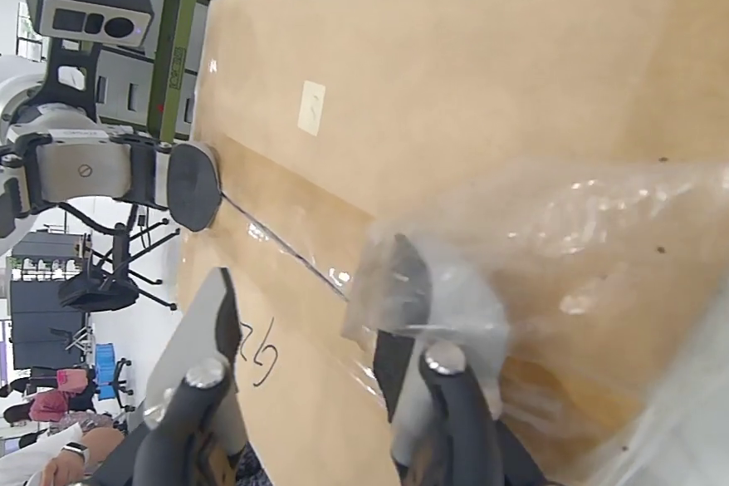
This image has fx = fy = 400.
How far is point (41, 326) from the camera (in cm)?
446.4
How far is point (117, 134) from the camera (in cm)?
26.5
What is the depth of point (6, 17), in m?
4.69
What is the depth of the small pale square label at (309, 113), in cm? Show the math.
Real size: about 2.2 cm
Edge pixels: (307, 132), (315, 83)
Apparent size = sqrt((315 - 307)^2 + (132 - 83)^2) = 50 px
Depth = focal length * real size / apparent size = 400 * 2.2 / 50 = 17.6 cm
